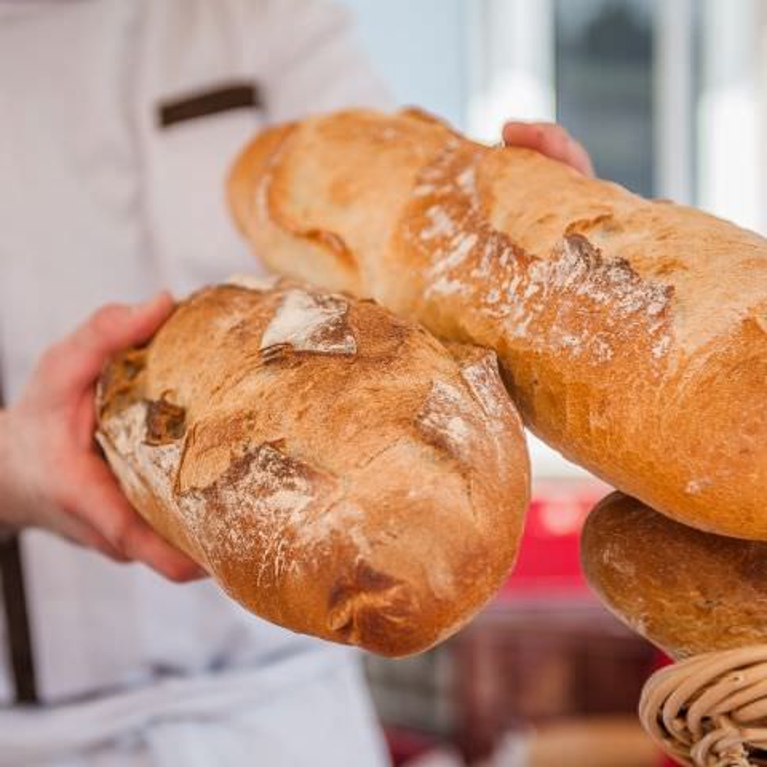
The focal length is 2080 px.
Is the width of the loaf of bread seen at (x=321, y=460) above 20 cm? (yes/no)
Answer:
No
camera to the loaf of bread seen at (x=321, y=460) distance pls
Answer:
Approximately 91.8 cm
